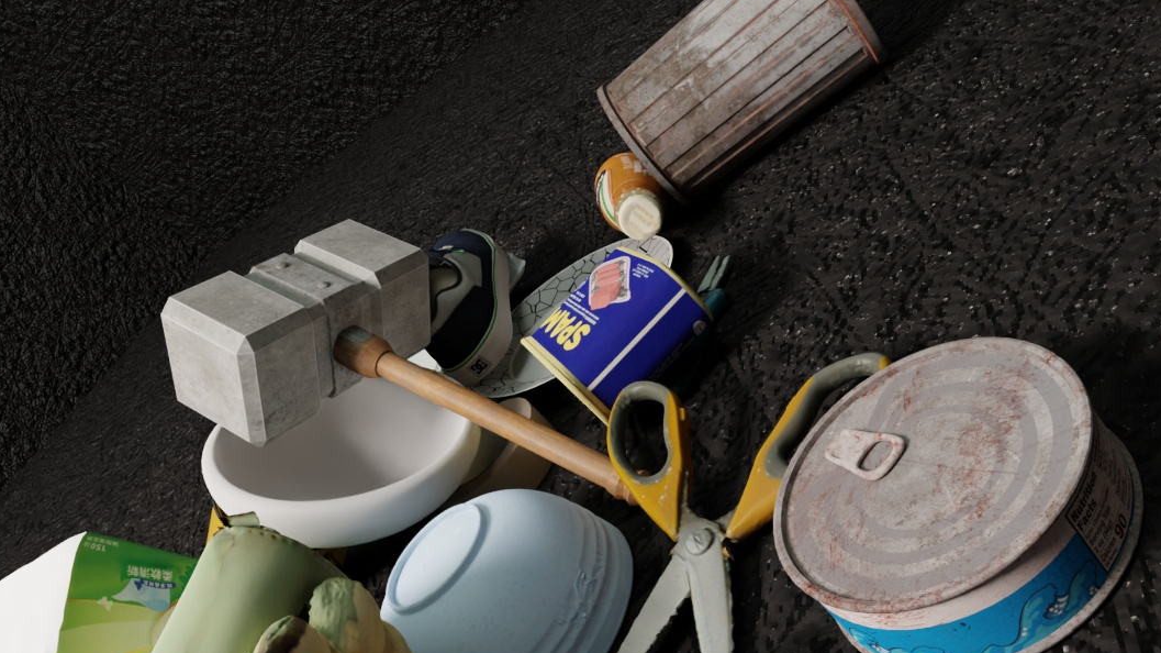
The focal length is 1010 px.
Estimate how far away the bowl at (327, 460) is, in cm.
67.0
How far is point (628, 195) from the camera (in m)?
0.786
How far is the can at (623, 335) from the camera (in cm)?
63.8
